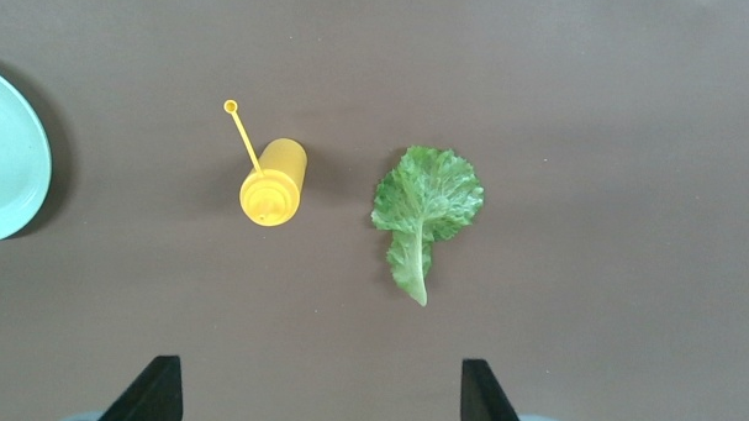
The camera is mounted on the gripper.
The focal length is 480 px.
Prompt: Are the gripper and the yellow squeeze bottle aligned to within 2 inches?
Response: No

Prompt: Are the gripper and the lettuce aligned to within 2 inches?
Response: No

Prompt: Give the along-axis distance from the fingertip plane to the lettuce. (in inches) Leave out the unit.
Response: 13.9

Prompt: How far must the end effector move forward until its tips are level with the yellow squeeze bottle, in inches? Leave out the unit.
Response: 8.2

